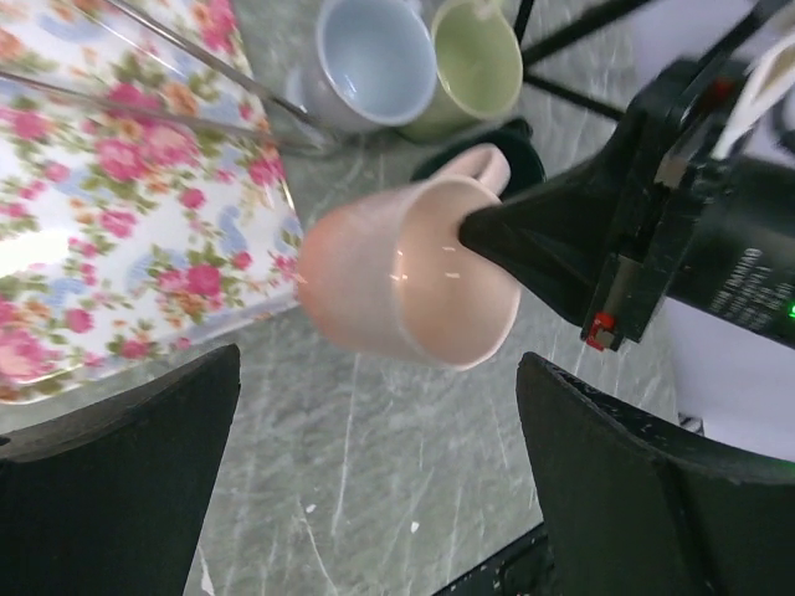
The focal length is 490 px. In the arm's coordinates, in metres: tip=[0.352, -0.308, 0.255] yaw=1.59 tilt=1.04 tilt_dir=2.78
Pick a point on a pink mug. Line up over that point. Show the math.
Pink mug: at (390, 284)
Where the gripper would land: (215, 335)
Gap right in the image ≈ 0.026 m
Gap up in the image ≈ 0.025 m
Image right, in the arm's axes = (cos(yaw), sin(yaw)) = (cos(1.59), sin(1.59)) = (-0.019, 1.000)
Image up, in the arm's axes = (-sin(yaw), cos(yaw)) = (-1.000, -0.019)
Move = gap right · image right + gap up · image up = 0.026 · (-0.019, 1.000) + 0.025 · (-1.000, -0.019) = (-0.025, 0.026) m
New position = tip + move = (0.352, -0.308) + (-0.025, 0.026) = (0.327, -0.282) m
Distance to move = √((-0.025)² + 0.026²) = 0.036 m
Lined up already (within 0.02 m)? 0.036 ≥ 0.02, so no
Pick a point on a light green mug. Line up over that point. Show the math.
Light green mug: at (478, 55)
Where the gripper would land: (215, 335)
Gap right in the image ≈ 0.190 m
Gap up in the image ≈ 0.234 m
Image right, in the arm's axes = (cos(yaw), sin(yaw)) = (cos(1.59), sin(1.59)) = (-0.019, 1.000)
Image up, in the arm's axes = (-sin(yaw), cos(yaw)) = (-1.000, -0.019)
Move = gap right · image right + gap up · image up = 0.190 · (-0.019, 1.000) + 0.234 · (-1.000, -0.019) = (-0.238, 0.186) m
New position = tip + move = (0.352, -0.308) + (-0.238, 0.186) = (0.114, -0.122) m
Distance to move = √((-0.238)² + 0.186²) = 0.302 m
Lined up already (within 0.02 m)? 0.302 ≥ 0.02, so no
